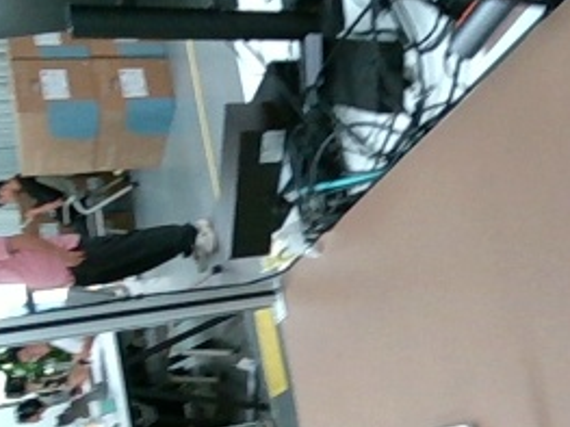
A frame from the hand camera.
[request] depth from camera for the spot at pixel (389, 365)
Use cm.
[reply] 105.5 centimeters
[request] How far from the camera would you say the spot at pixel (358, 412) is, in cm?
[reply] 116.8 centimeters
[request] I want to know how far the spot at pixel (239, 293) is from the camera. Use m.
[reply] 1.468 meters
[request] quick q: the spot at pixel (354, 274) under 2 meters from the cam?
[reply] Yes
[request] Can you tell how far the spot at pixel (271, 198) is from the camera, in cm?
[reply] 126.0 centimeters
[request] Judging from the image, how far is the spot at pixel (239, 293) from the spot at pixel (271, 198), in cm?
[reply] 26.9 centimeters
